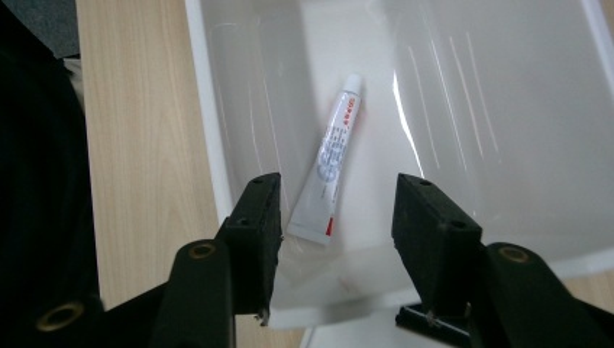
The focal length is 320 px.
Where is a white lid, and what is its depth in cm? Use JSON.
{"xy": [352, 84], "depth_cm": 26.6}
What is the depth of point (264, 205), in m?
0.083
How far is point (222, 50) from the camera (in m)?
0.278
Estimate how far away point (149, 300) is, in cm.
6.3
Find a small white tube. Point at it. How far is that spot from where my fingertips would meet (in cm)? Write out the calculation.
Where the fingertips would meet: at (331, 192), depth ≈ 11.2 cm
Small white tube: at (310, 226), depth ≈ 25.0 cm
Forward = object depth − fingertip depth = 25.0 − 11.2 = 13.8 cm
Right of the fingertips ≈ -0.6 cm
Down from the fingertips ≈ 3.5 cm
Straight-line distance = √(forward² + right² + down²) = √(13.8² + (-0.6)² + 3.5²) = 14.2 cm
